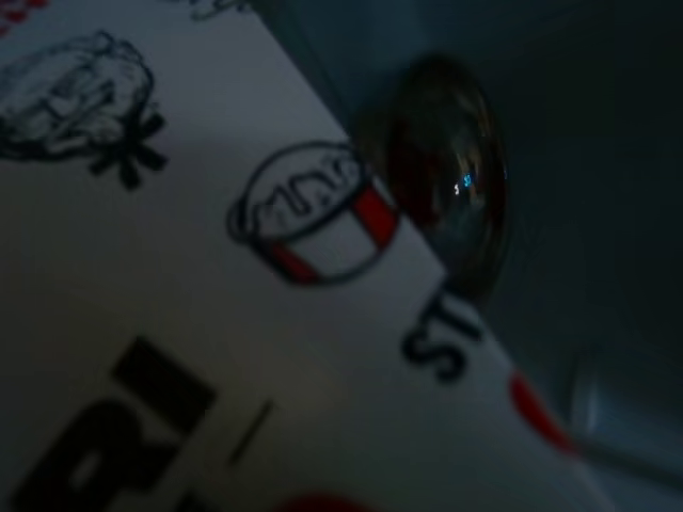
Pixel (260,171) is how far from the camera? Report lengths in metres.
0.062 m.

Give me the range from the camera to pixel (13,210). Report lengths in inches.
3.2 in.

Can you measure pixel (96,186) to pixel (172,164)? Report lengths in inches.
0.6 in.

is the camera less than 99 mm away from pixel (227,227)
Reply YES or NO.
YES.

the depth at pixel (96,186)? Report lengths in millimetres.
76 mm.

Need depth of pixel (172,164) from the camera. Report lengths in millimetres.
73 mm.

